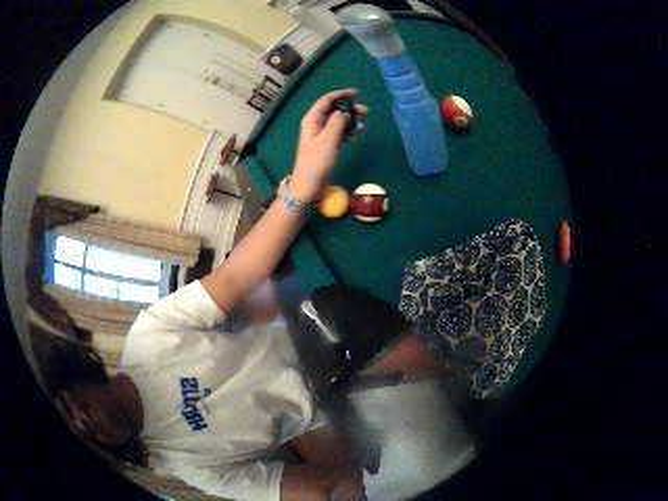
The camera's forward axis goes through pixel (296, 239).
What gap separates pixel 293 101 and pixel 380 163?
1.811 feet

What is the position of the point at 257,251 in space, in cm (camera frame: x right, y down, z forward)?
(-7.0, 2.1, 29.1)

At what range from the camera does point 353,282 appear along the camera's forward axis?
0.248 metres

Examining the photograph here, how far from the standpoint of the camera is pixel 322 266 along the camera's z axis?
26.5cm

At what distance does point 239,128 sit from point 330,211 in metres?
2.727

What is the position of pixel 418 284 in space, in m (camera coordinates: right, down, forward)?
(0.155, 0.057, 0.169)

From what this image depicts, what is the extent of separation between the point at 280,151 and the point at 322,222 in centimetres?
34.7

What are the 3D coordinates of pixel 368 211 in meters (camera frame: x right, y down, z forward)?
(0.099, -0.038, 0.209)

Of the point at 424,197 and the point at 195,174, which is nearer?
the point at 424,197

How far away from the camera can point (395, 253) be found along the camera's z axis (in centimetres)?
21.1

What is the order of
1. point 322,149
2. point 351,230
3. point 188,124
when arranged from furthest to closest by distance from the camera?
point 188,124
point 351,230
point 322,149

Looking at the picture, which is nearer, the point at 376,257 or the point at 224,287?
the point at 376,257

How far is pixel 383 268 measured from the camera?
0.723ft

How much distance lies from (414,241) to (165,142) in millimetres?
2800

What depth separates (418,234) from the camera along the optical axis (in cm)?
19.1

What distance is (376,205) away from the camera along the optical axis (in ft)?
0.669

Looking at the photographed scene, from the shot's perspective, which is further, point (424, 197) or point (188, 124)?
point (188, 124)

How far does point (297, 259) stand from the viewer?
298 millimetres

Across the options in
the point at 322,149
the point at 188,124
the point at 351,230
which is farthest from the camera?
the point at 188,124

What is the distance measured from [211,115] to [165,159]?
3.070 feet

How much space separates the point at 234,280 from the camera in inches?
13.03

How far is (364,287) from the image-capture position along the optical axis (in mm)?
235

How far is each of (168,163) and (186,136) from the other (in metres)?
0.476
